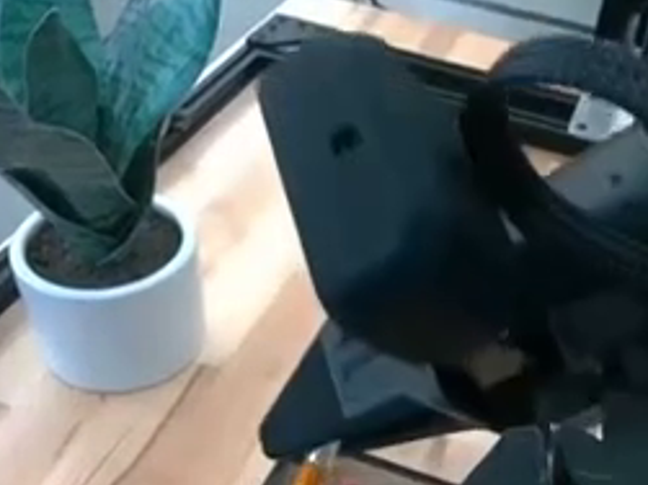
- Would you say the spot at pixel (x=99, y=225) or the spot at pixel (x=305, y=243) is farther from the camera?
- The spot at pixel (x=99, y=225).
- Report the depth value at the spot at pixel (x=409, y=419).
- 220 millimetres.
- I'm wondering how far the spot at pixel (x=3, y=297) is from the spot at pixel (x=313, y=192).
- 434 millimetres.
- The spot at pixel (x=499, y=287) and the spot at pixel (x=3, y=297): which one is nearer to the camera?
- The spot at pixel (x=499, y=287).
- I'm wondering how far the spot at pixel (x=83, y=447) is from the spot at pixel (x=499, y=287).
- 359 millimetres.
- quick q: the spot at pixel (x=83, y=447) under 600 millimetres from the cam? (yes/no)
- Yes.
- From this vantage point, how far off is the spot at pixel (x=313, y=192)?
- 150 millimetres.
